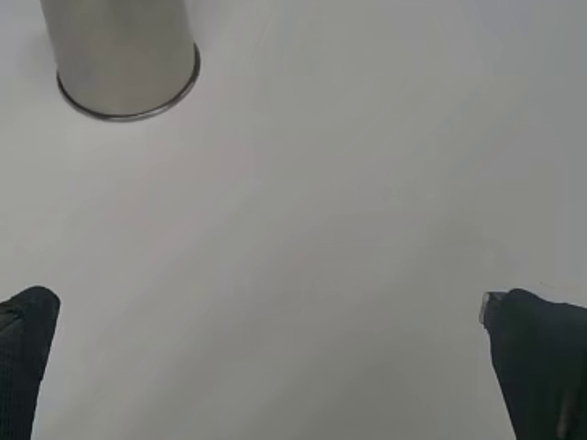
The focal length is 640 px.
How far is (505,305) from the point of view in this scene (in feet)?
0.313

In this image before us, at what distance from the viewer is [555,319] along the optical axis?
0.289 ft

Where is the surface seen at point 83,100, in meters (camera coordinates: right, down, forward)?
(-0.085, -0.049, 0.254)

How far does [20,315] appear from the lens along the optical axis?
84mm

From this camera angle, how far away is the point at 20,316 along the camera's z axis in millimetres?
83

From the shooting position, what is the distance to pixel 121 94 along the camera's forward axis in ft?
0.813

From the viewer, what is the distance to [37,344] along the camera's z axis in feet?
0.292

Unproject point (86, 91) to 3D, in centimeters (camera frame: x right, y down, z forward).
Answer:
(-8.3, -5.2, 24.9)

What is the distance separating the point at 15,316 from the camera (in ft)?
0.270

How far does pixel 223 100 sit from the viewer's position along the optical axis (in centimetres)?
26.3

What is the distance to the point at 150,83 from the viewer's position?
0.817 feet
